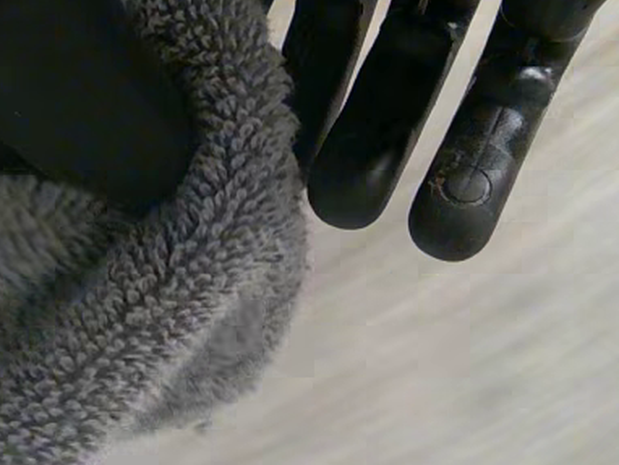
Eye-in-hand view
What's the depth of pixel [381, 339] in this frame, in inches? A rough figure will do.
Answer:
23 in
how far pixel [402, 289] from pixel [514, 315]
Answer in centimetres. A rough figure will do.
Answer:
10 cm
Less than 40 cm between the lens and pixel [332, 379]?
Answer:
no
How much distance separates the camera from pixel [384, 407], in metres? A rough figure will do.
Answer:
0.56 m
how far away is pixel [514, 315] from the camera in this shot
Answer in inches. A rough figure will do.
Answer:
23 in
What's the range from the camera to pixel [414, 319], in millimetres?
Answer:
583 mm
